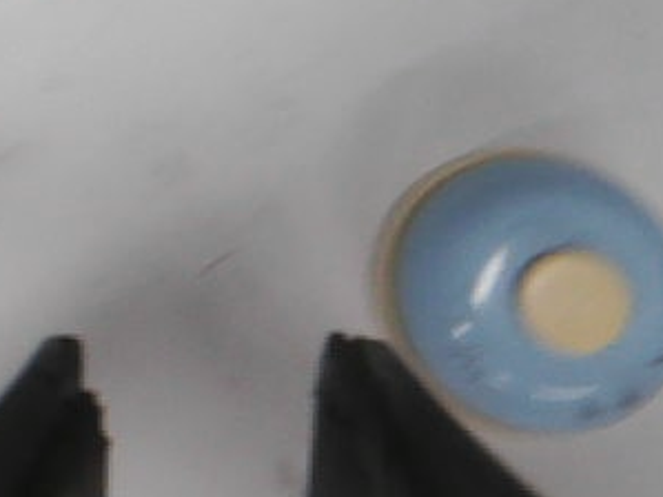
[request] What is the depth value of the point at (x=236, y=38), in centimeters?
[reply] The camera is 24.5 centimeters from the point at (x=236, y=38).
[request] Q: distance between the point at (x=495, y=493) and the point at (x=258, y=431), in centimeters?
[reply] I get 15.7 centimeters.
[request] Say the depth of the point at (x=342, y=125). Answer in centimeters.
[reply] The depth is 24.7 centimeters.
